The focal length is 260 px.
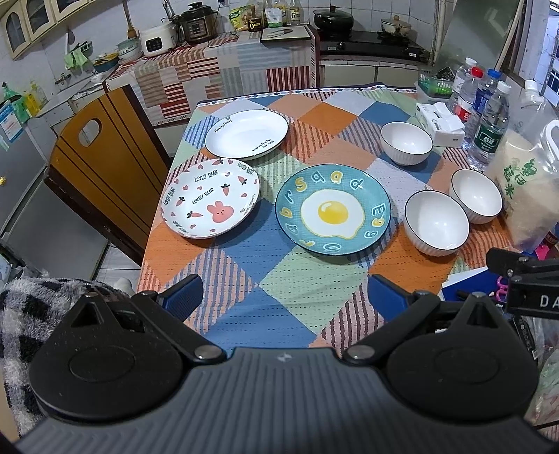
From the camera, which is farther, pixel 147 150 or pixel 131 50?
pixel 131 50

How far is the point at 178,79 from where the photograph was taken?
52.13 inches

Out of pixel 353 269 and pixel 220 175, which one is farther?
pixel 220 175

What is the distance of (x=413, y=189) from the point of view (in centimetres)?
47.7

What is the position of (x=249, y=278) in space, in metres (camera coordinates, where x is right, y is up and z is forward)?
(-0.051, -0.100, 0.401)

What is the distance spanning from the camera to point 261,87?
142.1 cm

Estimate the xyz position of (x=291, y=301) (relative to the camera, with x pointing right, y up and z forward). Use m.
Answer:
(0.014, -0.127, 0.369)

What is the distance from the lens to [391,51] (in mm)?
1263

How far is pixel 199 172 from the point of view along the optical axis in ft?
1.75

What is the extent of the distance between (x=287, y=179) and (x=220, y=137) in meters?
0.22

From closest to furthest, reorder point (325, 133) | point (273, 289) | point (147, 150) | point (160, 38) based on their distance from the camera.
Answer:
point (273, 289) → point (325, 133) → point (147, 150) → point (160, 38)

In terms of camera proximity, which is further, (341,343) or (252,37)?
(252,37)

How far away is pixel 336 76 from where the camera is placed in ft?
4.51

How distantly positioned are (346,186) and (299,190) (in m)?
0.09

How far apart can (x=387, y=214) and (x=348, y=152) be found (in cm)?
20.5

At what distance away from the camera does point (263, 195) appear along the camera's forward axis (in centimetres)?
50.4

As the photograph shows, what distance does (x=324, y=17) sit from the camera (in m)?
1.23

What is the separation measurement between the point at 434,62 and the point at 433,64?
0.03 metres

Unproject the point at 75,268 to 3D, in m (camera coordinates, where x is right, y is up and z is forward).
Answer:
(-1.155, -0.298, 1.092)

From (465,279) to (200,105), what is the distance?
855 mm

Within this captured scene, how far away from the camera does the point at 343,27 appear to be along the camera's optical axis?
1.27 m

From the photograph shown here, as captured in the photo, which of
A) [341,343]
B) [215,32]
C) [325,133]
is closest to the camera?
[341,343]

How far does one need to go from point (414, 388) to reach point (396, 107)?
30.58 inches
